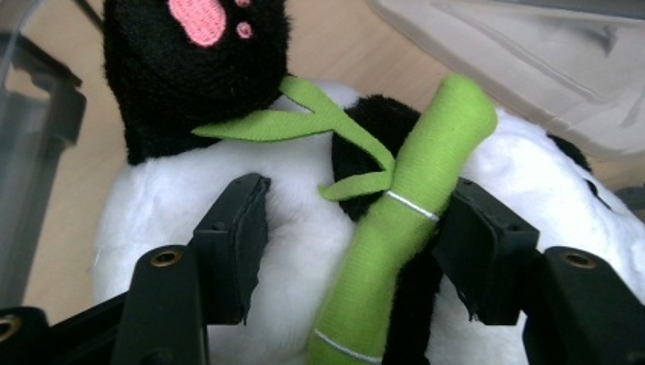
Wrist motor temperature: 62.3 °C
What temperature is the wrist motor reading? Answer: The wrist motor is reading 62.3 °C.
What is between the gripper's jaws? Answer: A plush toy with a green bamboo stalk
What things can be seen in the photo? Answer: Plush panda with green fabric bamboo, black gripper jaws, clear plastic containers, light wood-coloured surface
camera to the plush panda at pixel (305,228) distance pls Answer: 0.095 m
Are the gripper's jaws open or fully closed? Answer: The gripper's jaws are open, with a wide gap between them.
